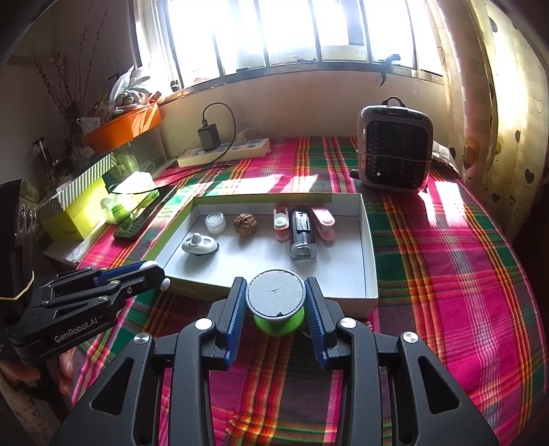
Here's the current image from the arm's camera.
Input: hey which is further back, the spot at 320,162 or the spot at 247,276
Output: the spot at 320,162
Input: What's the depth to the spot at 197,187, in inches?
Output: about 16.1 in
Input: What depth does the camera see the spot at 367,221 at, in inches?
Output: about 8.0 in
